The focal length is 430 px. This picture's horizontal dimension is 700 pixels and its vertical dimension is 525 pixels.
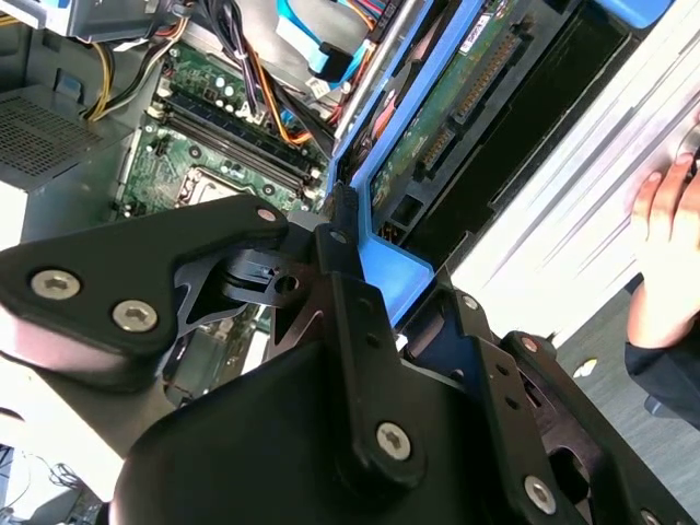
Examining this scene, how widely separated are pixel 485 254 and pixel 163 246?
1.390ft

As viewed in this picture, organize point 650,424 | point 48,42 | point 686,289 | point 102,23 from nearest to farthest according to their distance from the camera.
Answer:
1. point 102,23
2. point 48,42
3. point 686,289
4. point 650,424

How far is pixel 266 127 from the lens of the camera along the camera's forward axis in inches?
14.69

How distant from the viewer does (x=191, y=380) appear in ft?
1.307

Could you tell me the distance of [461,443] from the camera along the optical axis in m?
0.076

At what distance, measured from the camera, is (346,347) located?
0.076m

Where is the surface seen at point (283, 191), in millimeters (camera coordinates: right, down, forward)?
(-62, -65, 414)

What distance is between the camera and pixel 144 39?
0.970ft

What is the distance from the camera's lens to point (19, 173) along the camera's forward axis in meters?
0.282

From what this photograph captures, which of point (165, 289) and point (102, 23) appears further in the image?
point (102, 23)

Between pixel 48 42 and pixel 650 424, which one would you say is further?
pixel 650 424

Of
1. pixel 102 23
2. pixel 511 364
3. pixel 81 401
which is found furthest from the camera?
pixel 102 23

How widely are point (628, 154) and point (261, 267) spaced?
425 mm

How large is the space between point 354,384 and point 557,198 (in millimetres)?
423

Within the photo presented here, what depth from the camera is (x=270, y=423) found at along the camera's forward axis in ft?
0.210

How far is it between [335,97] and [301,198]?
0.337 ft

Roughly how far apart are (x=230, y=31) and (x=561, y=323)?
18.10 inches

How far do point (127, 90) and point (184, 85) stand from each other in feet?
0.158

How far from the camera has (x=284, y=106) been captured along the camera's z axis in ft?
1.087

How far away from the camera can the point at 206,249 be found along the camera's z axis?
87mm

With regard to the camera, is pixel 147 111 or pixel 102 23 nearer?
pixel 102 23

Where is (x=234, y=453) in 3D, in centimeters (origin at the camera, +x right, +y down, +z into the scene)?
(-1.5, 2.6, 5.8)

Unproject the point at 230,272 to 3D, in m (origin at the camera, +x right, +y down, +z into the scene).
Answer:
(-0.029, 0.003, 0.105)
